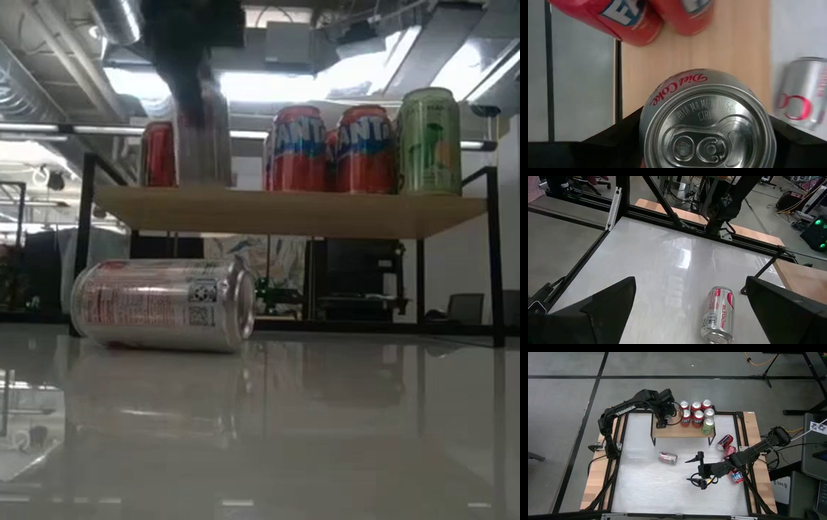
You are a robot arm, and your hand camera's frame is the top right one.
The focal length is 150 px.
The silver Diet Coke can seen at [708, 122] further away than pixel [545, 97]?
No.
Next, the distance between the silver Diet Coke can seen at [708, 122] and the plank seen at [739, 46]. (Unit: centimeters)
Roughly 14.8 centimeters.
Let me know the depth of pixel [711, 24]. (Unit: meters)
Roughly 0.190 meters.
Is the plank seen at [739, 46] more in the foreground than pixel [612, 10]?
No.
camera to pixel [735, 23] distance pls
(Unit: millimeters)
Roughly 185 millimeters.
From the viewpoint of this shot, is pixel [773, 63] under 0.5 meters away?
Yes.
